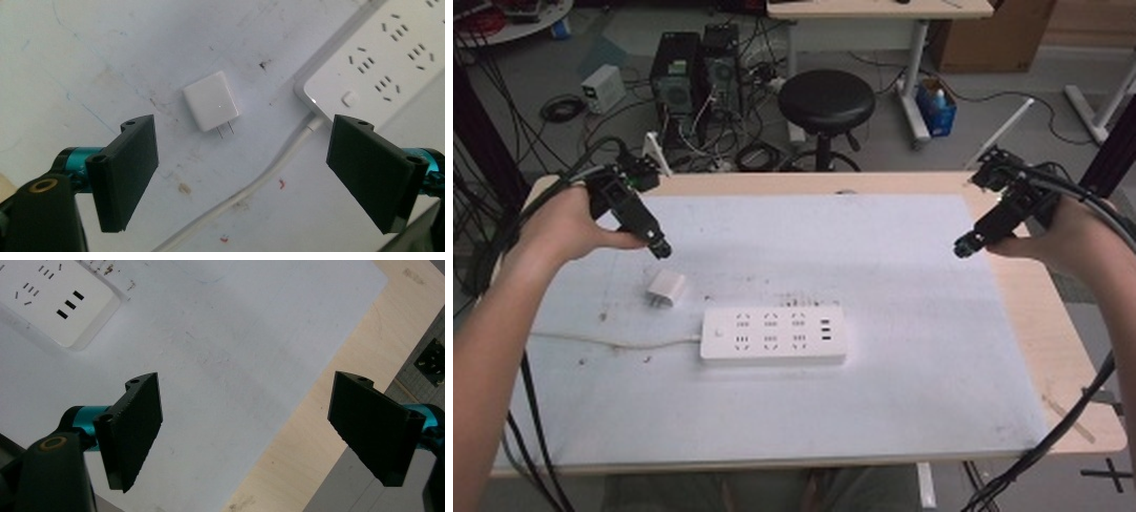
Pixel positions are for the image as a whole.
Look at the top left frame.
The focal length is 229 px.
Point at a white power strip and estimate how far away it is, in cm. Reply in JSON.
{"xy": [385, 63], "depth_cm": 21.8}
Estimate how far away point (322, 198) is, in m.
0.265
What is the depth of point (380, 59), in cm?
21.8
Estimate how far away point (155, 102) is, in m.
0.251
